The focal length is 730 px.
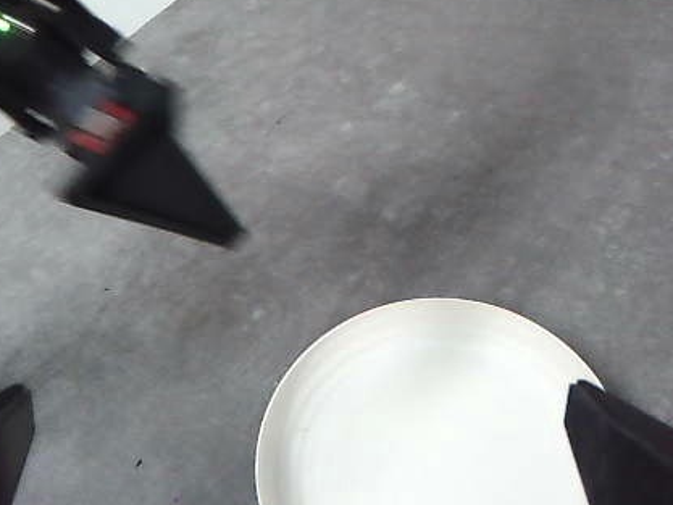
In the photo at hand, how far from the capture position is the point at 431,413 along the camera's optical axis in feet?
1.488

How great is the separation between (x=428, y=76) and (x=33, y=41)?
474 mm

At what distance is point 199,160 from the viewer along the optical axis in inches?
28.19

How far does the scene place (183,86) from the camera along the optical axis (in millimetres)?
831

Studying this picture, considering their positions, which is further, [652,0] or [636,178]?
[652,0]

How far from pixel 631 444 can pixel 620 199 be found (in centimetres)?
48.1

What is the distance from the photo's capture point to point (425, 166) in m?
0.627

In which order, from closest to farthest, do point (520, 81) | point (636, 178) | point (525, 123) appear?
point (636, 178), point (525, 123), point (520, 81)

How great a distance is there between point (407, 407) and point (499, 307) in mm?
86

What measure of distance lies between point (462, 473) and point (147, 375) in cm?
24.2

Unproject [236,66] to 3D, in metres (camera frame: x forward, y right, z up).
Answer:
(0.830, -0.116, 0.215)

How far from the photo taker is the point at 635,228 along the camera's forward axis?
526 mm

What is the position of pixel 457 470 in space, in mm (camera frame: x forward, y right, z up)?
(426, 69, -125)

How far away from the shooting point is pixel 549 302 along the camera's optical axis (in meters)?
0.501

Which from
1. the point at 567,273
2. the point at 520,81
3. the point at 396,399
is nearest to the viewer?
the point at 396,399

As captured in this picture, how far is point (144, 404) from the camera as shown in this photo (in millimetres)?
519

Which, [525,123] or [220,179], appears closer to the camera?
[525,123]

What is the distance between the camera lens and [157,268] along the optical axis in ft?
2.027

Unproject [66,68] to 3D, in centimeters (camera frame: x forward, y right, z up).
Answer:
(31.8, -12.0, 8.2)

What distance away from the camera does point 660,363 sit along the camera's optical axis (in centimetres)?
45.1

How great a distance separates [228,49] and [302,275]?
410mm

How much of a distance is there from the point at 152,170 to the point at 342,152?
355 millimetres

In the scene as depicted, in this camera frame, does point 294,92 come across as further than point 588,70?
Yes
